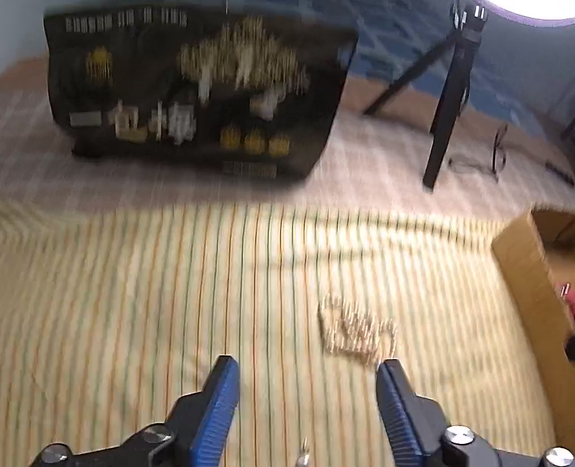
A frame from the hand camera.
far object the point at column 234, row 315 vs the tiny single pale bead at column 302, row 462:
point at column 234, row 315
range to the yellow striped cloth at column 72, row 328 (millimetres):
198
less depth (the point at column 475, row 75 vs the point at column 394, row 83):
point at column 394, row 83
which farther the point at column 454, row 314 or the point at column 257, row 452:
point at column 454, row 314
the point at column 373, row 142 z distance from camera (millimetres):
389
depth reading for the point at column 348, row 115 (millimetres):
414
